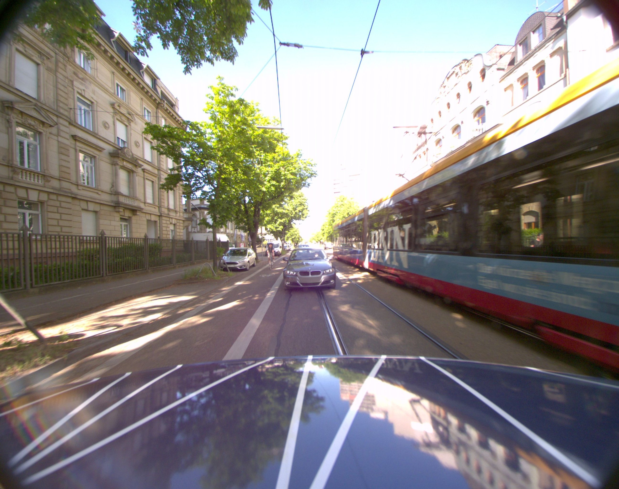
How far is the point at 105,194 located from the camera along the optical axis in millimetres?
15919

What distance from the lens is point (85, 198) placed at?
47.4 feet

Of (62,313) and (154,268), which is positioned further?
(154,268)

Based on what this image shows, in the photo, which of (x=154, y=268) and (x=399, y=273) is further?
(x=154, y=268)

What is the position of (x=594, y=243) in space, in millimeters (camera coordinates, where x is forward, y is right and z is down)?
(4120, 5375, -72)

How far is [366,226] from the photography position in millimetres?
10067

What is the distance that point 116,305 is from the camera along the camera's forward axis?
6286 mm

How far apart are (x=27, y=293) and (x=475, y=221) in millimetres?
14065

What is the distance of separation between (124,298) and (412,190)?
9419 millimetres

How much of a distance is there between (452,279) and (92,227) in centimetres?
2113

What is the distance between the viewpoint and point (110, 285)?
911 cm

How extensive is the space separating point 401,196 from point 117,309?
8.81 m

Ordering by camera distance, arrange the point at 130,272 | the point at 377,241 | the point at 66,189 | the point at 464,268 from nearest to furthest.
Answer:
the point at 464,268
the point at 377,241
the point at 130,272
the point at 66,189

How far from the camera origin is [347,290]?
7.51 metres

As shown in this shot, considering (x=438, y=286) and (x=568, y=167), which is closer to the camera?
(x=568, y=167)

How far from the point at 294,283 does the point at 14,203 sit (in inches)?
595

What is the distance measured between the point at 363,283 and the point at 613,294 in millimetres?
6830

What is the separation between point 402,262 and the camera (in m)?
6.41

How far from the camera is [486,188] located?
139 inches

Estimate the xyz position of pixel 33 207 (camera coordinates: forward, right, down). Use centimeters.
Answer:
(1306, -1670, -239)

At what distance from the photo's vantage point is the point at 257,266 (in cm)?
1730

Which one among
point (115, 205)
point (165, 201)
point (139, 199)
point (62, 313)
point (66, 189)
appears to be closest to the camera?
point (62, 313)

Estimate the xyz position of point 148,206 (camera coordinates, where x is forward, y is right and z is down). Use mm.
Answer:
(20409, -15195, -3769)
